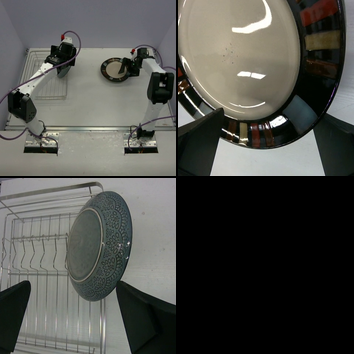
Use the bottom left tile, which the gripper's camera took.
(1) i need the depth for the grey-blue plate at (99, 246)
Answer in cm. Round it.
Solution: roughly 23 cm
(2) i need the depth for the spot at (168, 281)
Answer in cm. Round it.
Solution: roughly 34 cm
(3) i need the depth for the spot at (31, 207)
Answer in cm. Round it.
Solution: roughly 45 cm
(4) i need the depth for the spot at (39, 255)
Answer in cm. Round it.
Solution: roughly 42 cm
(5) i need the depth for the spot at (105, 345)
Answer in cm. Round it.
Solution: roughly 35 cm
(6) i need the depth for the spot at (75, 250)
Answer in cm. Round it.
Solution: roughly 30 cm
